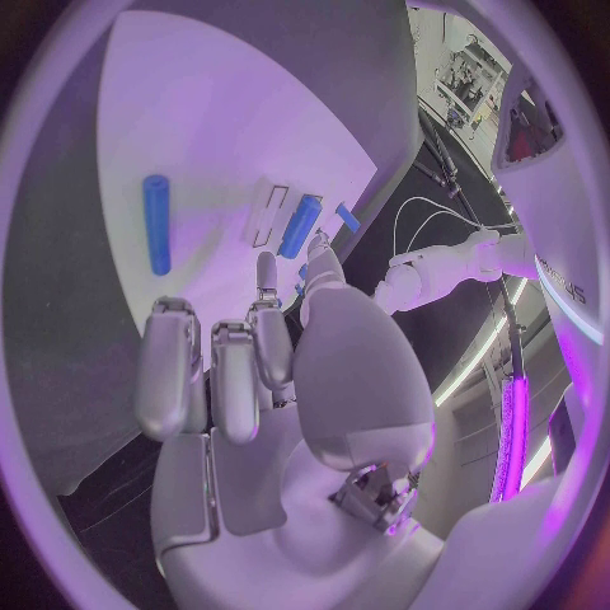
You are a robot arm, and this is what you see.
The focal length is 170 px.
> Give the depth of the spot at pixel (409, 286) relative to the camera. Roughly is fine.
Estimated at 34 centimeters.
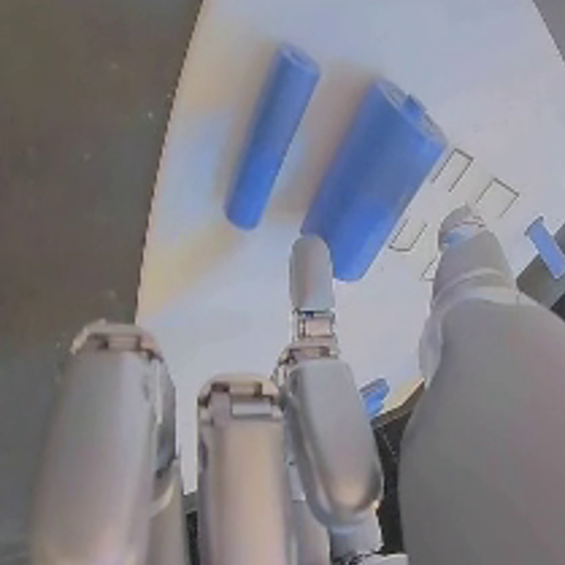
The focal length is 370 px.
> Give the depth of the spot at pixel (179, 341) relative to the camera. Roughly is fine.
Estimated at 18 centimeters.
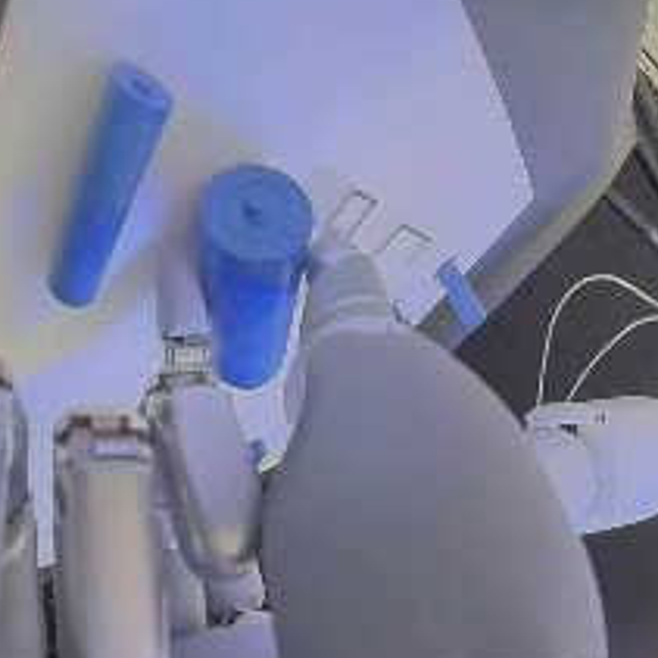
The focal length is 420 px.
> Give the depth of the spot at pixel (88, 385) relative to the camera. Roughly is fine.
Estimated at 15 centimeters.
